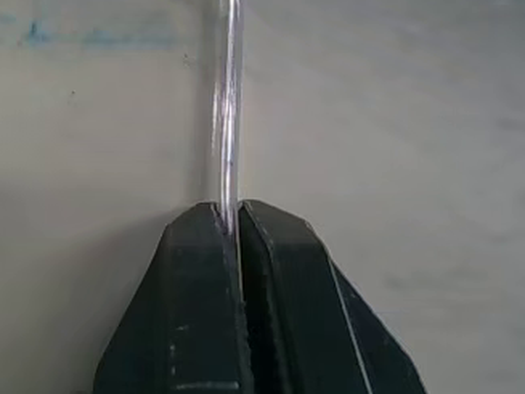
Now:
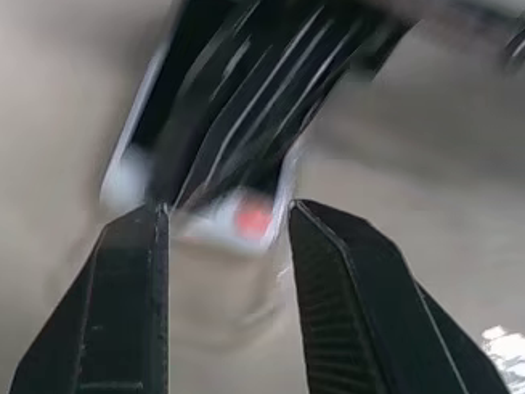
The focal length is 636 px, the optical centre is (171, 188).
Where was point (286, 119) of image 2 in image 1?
moved
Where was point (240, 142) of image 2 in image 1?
moved
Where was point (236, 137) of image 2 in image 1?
moved
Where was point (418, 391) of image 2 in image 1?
on the gripper
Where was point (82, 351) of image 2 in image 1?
on the gripper
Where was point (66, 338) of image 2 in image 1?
on the gripper
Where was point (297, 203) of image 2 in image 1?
on the gripper
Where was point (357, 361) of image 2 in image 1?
on the gripper
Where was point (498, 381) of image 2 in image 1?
on the gripper
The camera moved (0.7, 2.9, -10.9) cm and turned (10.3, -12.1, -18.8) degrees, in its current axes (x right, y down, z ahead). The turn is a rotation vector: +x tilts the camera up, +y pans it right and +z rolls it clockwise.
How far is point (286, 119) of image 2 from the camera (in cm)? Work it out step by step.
In image 1: it moved, so can't triangulate
Estimated depth ≈ 16.7 cm
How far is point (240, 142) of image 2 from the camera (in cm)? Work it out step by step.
In image 1: it moved, so can't triangulate
Estimated depth ≈ 16.5 cm
